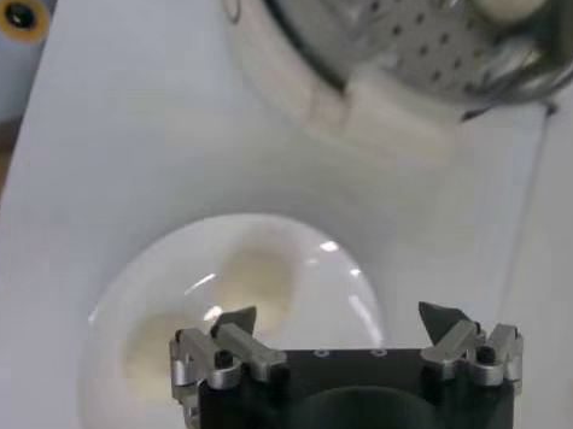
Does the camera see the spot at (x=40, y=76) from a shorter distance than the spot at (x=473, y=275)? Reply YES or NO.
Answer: YES
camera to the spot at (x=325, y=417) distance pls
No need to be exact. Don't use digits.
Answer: one hundred thirty millimetres
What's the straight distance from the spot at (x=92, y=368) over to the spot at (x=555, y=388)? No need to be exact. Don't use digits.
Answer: five hundred twelve millimetres
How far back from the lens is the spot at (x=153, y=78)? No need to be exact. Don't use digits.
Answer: three hundred ninety-six millimetres
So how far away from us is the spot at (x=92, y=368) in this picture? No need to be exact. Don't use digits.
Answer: three hundred seventy-three millimetres
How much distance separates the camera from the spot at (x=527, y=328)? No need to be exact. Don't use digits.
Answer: four hundred ninety-six millimetres
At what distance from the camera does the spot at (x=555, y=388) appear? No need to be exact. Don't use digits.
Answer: four hundred forty-six millimetres
